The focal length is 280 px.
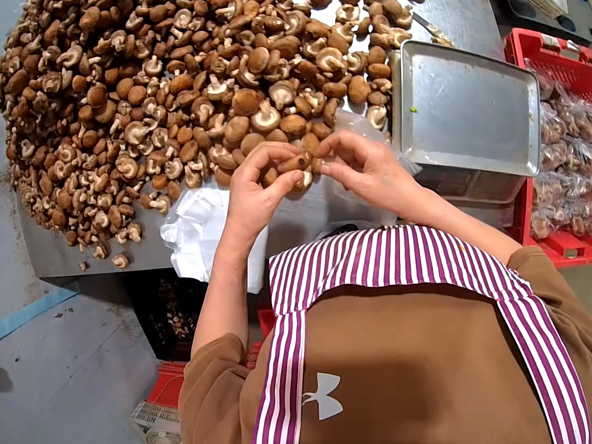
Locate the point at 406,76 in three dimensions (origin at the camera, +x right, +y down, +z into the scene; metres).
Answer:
(0.188, -0.263, 0.417)

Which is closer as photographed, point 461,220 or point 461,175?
point 461,220

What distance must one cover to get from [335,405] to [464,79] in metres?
0.560

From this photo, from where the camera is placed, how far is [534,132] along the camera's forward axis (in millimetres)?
398

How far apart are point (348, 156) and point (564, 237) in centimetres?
75.6

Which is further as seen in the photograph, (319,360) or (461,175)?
(461,175)

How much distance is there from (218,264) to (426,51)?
0.505 meters

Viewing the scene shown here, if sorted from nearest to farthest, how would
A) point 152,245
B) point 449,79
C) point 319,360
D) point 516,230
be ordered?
1. point 319,360
2. point 449,79
3. point 516,230
4. point 152,245

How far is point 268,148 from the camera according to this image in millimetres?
340

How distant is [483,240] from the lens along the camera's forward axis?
0.985 ft

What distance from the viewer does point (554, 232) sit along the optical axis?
1.733 feet

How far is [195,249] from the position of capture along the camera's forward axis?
2.030ft

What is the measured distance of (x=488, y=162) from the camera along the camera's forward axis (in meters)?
0.432

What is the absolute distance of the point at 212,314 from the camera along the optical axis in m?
0.352

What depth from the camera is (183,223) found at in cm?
63.3

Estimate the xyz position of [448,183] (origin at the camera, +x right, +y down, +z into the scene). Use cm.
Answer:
(31.5, -8.3, 51.2)

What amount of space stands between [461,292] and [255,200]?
248mm

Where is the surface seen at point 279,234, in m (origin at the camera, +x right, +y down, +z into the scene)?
(-0.038, 0.029, 0.635)

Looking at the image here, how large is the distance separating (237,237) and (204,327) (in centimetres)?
13.9

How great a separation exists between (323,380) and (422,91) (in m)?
0.478

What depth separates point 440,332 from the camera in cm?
18.1

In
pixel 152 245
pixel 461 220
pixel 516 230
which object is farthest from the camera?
pixel 152 245
